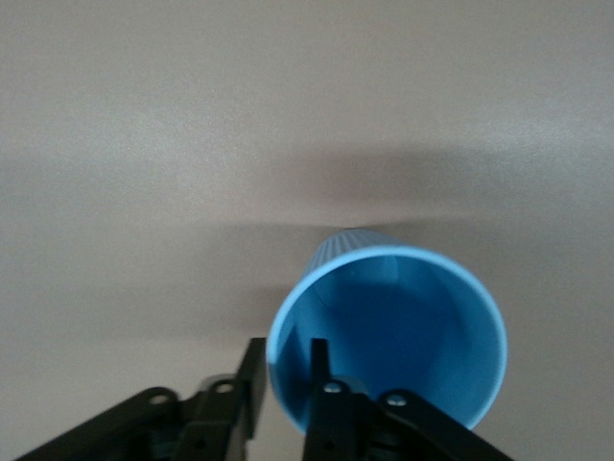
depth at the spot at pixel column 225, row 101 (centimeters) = 20.2
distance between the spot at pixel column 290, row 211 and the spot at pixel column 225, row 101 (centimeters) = 7.0
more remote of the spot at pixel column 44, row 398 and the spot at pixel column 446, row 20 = spot at pixel column 44, row 398
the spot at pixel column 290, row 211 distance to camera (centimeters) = 21.5
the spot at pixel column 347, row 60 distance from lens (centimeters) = 19.8
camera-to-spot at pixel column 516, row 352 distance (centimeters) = 23.4
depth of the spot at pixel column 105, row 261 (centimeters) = 22.1
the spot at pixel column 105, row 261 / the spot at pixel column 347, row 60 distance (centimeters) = 18.1
